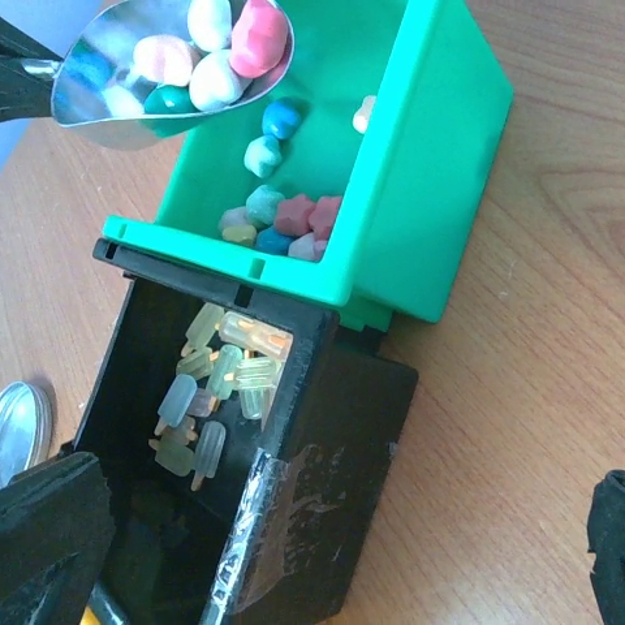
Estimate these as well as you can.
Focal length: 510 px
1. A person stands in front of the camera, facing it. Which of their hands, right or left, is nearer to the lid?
right
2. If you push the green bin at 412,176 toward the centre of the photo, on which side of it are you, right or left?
right
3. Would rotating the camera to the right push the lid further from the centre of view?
yes
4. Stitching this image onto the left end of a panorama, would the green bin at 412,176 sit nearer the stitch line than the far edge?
yes
